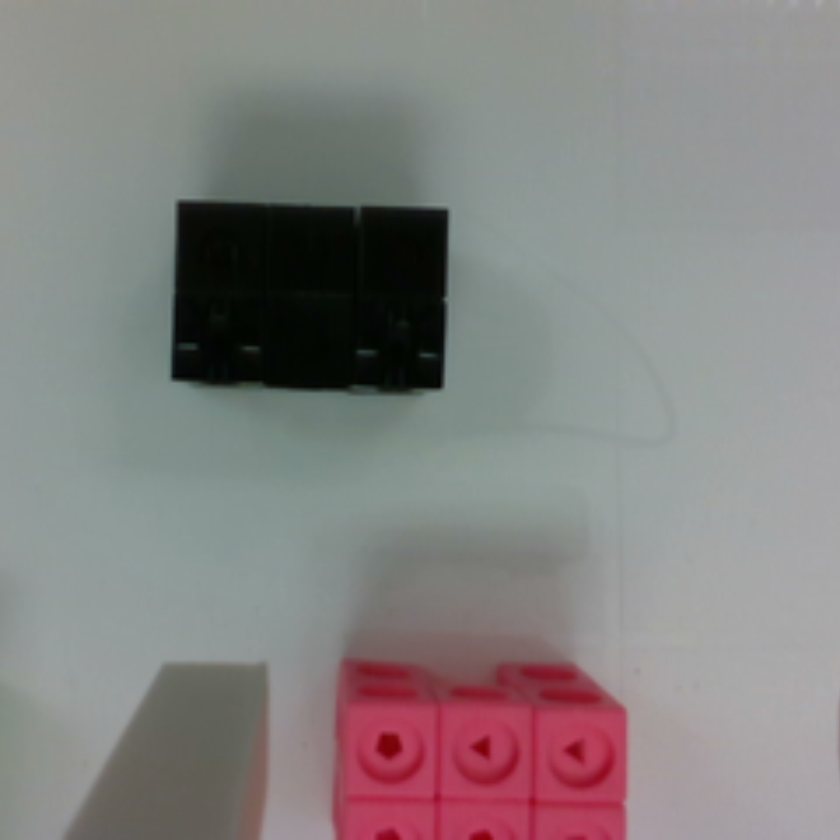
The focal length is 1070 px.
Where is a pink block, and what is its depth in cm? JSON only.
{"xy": [484, 722], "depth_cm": 22.5}
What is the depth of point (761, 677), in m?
0.263
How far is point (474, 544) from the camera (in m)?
0.262
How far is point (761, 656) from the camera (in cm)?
26.3
